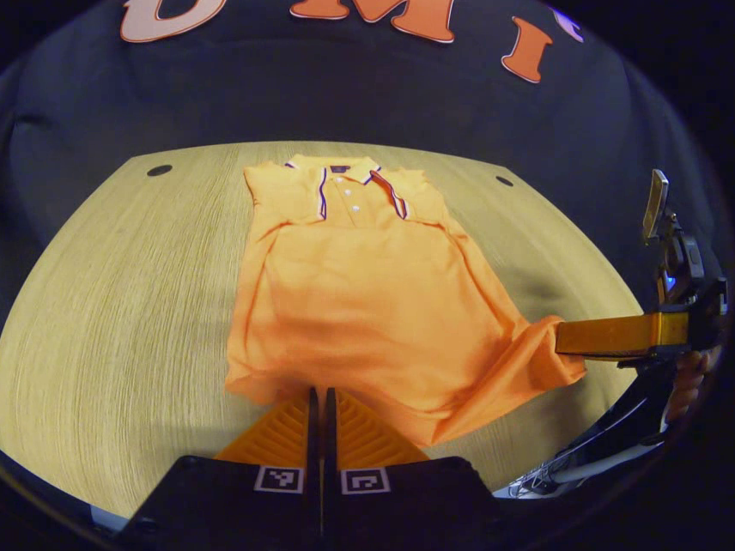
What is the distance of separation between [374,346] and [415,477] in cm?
16.0

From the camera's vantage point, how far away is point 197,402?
16.0cm

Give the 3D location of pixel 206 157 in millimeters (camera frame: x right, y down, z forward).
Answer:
(-339, -301, 475)

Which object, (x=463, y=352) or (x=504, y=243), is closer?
(x=463, y=352)

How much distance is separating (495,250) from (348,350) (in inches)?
11.62

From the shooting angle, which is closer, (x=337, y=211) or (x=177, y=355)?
(x=177, y=355)

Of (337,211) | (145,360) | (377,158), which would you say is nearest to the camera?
(145,360)

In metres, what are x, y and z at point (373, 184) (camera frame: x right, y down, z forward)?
(0.014, -0.181, 0.458)

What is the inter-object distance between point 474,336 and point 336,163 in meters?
0.438

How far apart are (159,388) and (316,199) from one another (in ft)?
1.083

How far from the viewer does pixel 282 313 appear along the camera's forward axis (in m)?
0.230

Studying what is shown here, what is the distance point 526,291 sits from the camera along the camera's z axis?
334 millimetres

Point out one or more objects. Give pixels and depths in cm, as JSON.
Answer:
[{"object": "orange polo shirt", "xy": [364, 309], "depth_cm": 25.0}, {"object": "wooden table", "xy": [115, 309], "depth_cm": 19.1}]

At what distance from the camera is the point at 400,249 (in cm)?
32.8

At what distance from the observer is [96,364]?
14.5 centimetres

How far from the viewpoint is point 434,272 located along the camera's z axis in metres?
0.308

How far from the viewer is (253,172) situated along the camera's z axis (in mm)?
417

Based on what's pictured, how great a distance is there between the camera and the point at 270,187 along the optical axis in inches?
15.34
